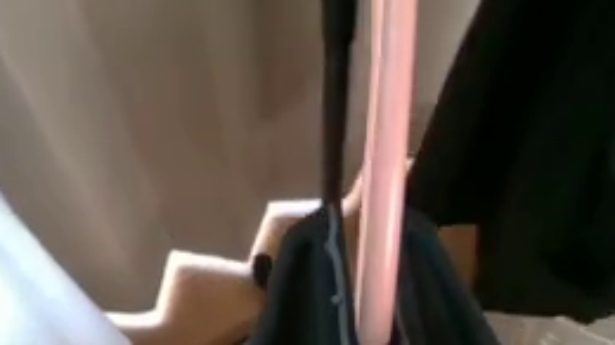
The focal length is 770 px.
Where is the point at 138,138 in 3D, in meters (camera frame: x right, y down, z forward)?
(-0.211, -0.043, 0.978)

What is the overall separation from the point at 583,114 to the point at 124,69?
55.6 cm

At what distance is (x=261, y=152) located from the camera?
44.56 inches

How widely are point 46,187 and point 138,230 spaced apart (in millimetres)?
248

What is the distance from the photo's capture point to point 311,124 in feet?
3.767

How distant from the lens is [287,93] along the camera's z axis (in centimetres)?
106.3

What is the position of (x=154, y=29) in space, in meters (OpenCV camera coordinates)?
(-0.161, -0.150, 0.836)

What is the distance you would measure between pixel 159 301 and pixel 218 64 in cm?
48.9

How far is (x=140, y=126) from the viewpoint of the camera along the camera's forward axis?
3.156 feet

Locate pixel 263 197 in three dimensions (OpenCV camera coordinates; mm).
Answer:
(-68, 39, 1225)

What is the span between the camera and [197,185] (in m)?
1.113

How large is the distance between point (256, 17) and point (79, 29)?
0.717 feet

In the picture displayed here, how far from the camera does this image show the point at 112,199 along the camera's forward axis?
3.141ft

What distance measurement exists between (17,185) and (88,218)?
13.6 centimetres

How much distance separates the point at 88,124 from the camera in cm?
85.2

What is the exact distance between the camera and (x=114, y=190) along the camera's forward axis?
95.9 cm

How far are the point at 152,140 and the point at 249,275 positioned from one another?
1.263 ft

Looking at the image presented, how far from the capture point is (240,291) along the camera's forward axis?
1.278 m
